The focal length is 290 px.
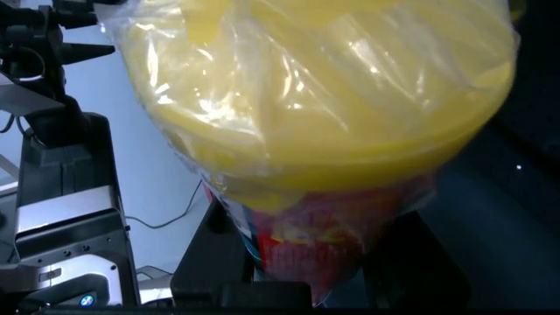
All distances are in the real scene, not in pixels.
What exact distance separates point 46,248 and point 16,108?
21.9 cm

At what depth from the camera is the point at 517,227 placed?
1.048 feet

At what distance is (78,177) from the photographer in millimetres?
501

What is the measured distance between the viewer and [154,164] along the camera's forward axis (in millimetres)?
1346

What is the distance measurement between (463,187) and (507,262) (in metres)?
0.092

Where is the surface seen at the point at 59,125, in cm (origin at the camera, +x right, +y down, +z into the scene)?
(-39.6, -5.5, 50.6)

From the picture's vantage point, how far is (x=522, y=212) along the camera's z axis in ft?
1.057

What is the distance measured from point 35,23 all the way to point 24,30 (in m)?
0.021

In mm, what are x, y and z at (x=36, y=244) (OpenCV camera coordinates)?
(-369, 134, 426)

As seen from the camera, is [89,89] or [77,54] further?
[89,89]

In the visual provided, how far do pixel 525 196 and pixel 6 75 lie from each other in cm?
68.8

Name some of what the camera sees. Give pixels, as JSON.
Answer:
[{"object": "yellow lid", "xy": [324, 96]}]

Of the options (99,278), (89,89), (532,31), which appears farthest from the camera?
(89,89)

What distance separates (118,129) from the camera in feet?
4.856

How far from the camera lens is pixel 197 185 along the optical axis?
1.273m

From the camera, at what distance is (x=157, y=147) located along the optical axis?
1.402 metres

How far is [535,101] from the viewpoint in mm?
291

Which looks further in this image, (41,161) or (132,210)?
(132,210)
